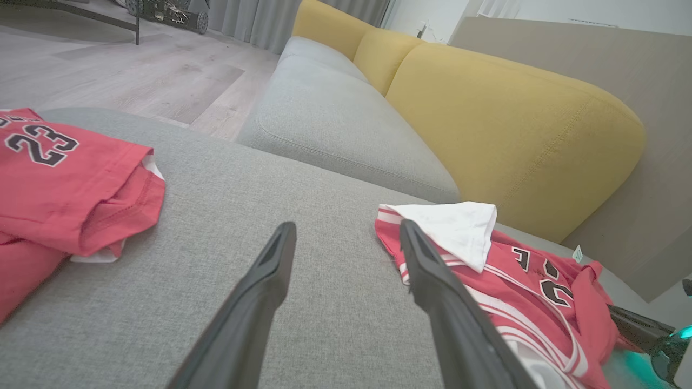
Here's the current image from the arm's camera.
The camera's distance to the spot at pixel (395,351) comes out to 0.19 meters.
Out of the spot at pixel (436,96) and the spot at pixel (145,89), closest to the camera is the spot at pixel (436,96).
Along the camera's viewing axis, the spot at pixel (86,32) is 1.47 meters out.
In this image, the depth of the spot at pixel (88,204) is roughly 0.16 meters.
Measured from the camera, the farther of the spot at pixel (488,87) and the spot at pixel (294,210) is the spot at pixel (488,87).
